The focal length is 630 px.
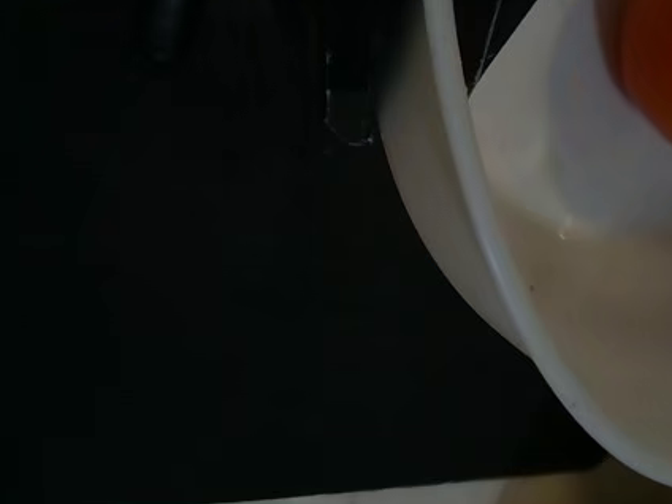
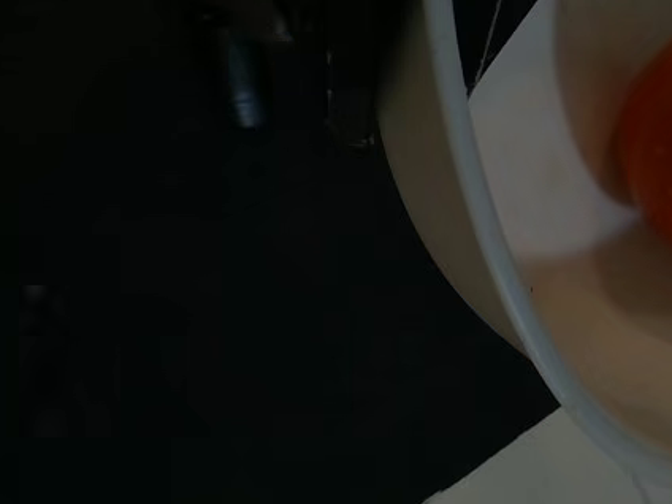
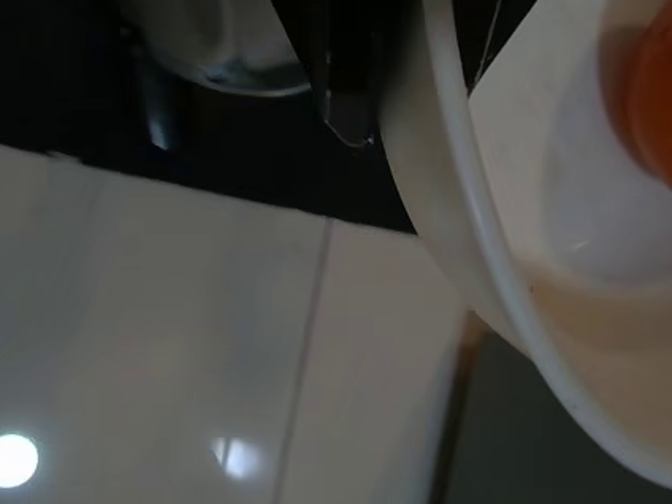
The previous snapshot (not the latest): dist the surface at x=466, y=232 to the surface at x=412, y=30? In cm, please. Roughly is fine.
approximately 2 cm
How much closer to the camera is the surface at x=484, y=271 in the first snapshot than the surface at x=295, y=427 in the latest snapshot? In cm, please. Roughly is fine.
61 cm
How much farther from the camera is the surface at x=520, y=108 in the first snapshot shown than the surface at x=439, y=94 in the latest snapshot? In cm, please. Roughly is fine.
7 cm
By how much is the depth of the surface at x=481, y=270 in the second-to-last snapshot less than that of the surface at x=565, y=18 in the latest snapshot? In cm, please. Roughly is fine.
7 cm
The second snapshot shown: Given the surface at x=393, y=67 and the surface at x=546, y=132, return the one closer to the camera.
the surface at x=393, y=67
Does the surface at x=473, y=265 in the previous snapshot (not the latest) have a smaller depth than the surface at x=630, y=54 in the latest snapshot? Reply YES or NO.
YES
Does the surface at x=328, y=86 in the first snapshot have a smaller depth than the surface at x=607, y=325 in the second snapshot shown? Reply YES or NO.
YES
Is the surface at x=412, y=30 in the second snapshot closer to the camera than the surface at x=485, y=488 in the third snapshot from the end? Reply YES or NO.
YES
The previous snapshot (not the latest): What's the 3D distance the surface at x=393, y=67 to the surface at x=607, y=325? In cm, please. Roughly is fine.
approximately 8 cm
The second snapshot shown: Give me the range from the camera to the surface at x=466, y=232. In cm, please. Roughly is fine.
approximately 7 cm
